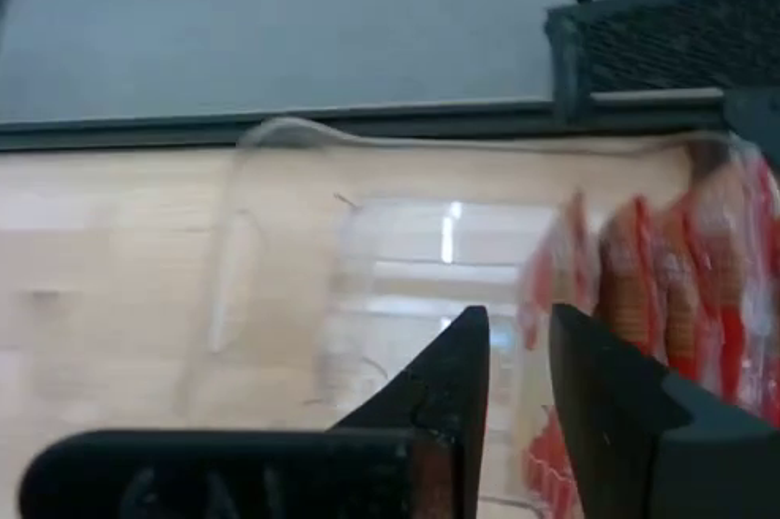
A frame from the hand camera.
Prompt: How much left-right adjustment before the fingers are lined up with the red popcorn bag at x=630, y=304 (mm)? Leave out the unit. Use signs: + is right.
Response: 38

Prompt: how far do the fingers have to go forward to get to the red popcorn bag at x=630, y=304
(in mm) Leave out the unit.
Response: 39

